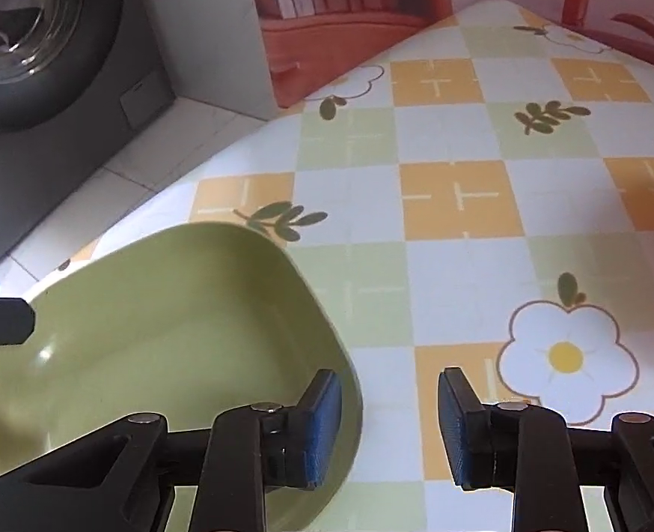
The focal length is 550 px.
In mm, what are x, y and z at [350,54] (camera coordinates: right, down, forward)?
(22, -226, 572)

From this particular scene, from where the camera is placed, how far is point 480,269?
0.242 meters

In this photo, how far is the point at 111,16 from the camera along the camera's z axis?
3.431ft

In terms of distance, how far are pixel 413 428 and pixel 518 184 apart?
0.462ft

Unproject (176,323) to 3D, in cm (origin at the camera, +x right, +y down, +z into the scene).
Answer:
(-6.7, 2.6, 24.4)

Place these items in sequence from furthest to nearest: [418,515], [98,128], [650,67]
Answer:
1. [98,128]
2. [650,67]
3. [418,515]

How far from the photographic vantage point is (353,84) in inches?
13.95

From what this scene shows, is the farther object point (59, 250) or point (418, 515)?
point (59, 250)

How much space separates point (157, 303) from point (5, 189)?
3.362ft

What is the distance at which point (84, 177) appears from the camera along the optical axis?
1212mm

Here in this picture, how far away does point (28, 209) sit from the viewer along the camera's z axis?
1111 millimetres

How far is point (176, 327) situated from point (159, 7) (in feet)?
3.783

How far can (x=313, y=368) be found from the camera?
0.202 metres

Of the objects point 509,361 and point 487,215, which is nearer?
point 509,361

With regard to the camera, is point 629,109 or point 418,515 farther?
point 629,109

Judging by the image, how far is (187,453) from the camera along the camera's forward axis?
0.285 feet

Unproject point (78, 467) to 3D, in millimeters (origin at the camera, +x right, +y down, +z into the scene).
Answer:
(-39, 31, 77)

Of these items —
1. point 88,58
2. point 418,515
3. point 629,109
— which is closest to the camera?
point 418,515

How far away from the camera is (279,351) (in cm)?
22.0

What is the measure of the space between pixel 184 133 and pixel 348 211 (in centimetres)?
108.6

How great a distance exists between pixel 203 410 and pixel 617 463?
17.6 centimetres

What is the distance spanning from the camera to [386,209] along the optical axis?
0.274 meters

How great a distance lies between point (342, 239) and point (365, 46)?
14.44 inches
